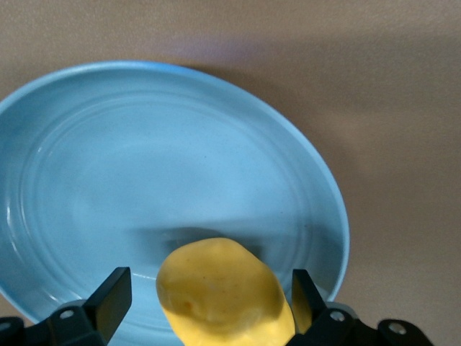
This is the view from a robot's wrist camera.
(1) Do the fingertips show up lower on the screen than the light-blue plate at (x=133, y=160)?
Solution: Yes.
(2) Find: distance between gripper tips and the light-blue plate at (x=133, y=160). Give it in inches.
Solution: The fingertips are 3.2 in from the light-blue plate.
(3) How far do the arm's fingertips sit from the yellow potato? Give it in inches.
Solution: 1.2 in away.
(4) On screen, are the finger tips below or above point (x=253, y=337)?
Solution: The finger tips appear above point (x=253, y=337) in the 2D image.
